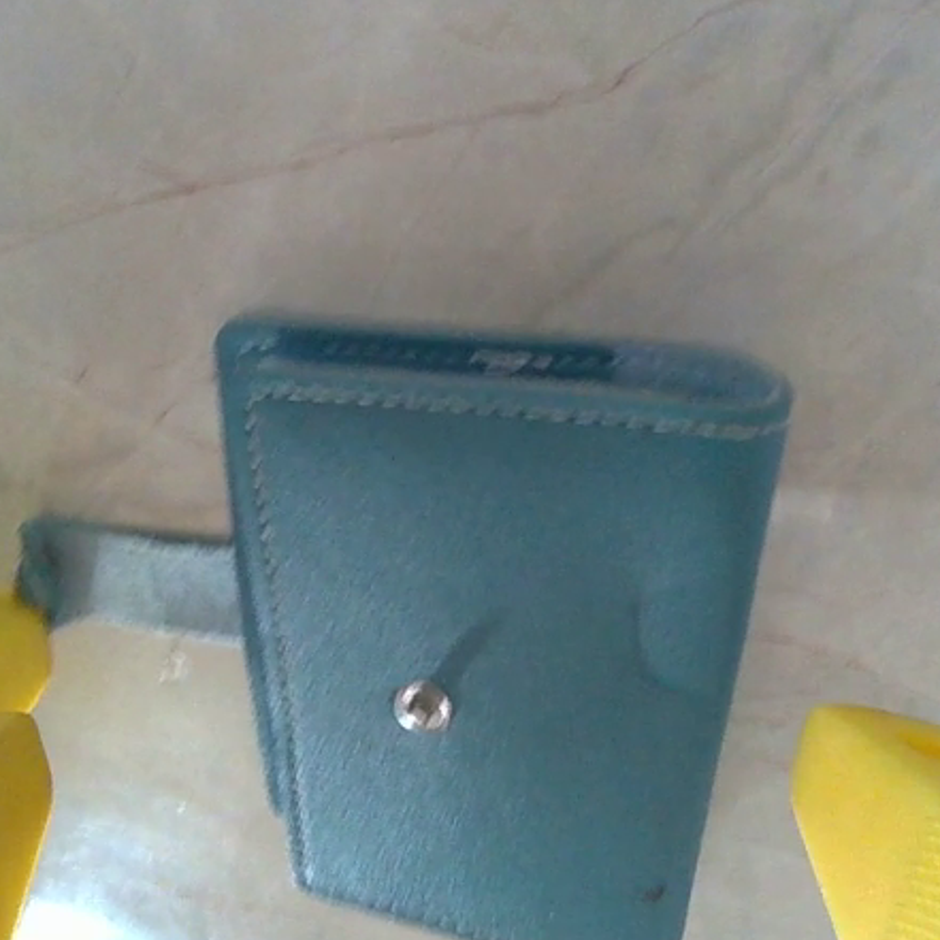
How far forward of the tool tip is the small metal snap stud, along the tool axis?
I'd say 2.6 cm.
From the jaws, how far left or right is the small metal snap stud?
It comes to 0.1 cm right.
